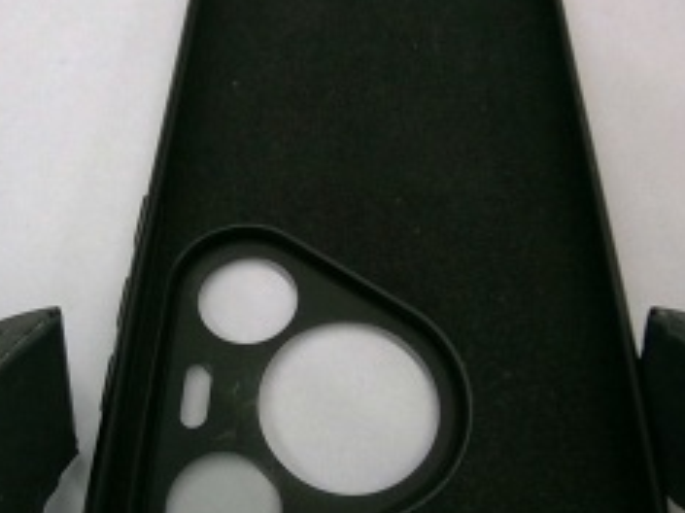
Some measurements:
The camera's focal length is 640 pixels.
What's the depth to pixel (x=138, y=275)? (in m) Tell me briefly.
Somewhere near 0.113 metres.
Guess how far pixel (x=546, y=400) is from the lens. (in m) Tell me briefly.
Roughly 0.104 metres from the viewpoint.
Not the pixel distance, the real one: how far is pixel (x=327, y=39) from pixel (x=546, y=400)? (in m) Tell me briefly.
Looks like 0.091 metres.
